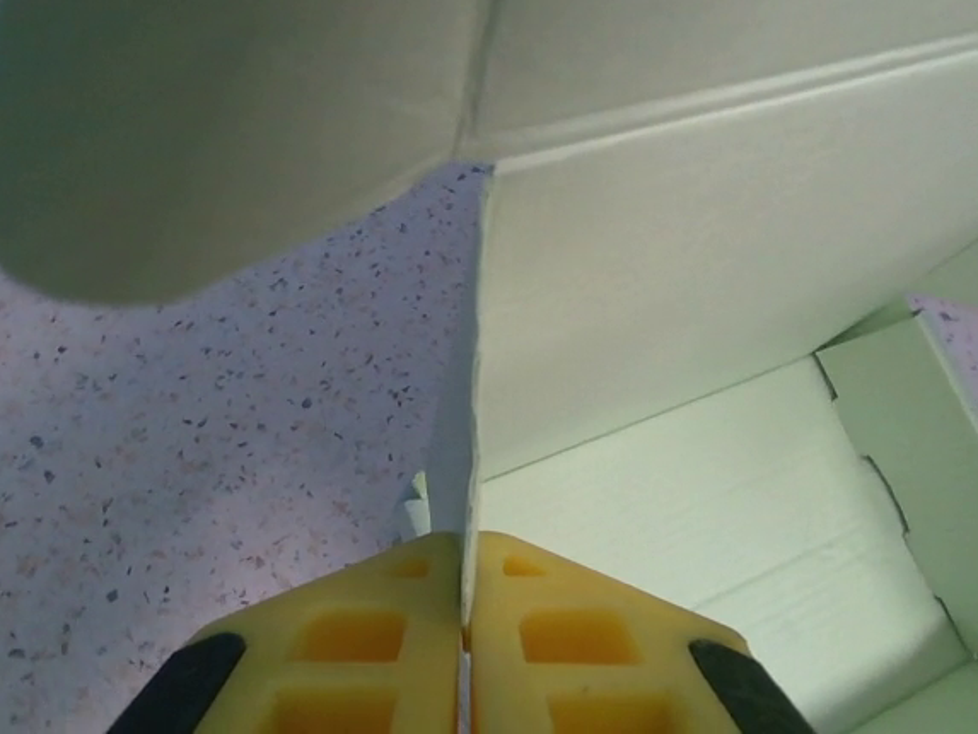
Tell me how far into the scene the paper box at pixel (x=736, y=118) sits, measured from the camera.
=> About 7.6 cm.
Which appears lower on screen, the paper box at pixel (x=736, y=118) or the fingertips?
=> The fingertips.
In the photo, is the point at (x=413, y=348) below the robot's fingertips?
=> No.
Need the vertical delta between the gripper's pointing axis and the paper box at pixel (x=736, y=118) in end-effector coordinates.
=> 5.9 cm up.
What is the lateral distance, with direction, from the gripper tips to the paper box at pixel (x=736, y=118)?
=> 3.1 cm right.
